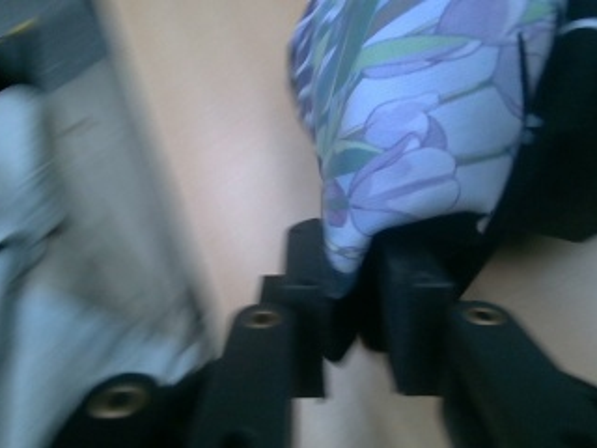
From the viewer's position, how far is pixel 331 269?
8.5 cm

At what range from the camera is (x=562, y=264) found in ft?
0.407

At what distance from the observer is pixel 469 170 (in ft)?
0.239

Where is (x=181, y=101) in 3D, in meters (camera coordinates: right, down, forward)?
(-0.054, -0.057, 0.189)

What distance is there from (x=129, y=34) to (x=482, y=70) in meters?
0.201

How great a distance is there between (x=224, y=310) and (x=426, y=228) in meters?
0.094

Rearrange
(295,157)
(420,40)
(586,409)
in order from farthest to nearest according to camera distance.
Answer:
(295,157) > (420,40) > (586,409)

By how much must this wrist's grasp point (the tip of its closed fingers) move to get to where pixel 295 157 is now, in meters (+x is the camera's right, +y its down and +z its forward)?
(-0.013, -0.033, 0.051)

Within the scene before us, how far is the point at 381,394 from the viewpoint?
13.0 centimetres

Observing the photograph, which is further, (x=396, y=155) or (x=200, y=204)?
(x=200, y=204)

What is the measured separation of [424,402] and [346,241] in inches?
2.95

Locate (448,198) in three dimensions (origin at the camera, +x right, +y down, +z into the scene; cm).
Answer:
(2.8, -0.5, 7.4)

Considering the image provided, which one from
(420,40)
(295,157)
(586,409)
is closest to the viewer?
(586,409)

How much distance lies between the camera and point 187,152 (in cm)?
17.9

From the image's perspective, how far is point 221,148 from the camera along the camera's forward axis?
174 mm

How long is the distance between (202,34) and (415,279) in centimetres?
17.5

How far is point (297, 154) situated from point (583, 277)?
0.350ft

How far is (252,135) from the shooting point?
172 mm

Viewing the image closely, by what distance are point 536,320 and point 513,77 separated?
0.277 feet

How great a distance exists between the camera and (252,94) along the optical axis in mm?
178

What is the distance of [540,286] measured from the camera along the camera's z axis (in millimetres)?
124

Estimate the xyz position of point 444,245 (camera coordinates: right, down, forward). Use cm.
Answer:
(3.1, 0.5, 8.5)

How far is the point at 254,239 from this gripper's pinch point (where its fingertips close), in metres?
0.054

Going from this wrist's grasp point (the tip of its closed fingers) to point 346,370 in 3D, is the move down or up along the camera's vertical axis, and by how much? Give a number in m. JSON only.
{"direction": "down", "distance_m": 0.042}

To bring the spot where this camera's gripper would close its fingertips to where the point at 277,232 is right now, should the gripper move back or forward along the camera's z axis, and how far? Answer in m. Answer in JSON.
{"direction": "forward", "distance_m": 0.044}

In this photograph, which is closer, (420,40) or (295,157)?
(420,40)
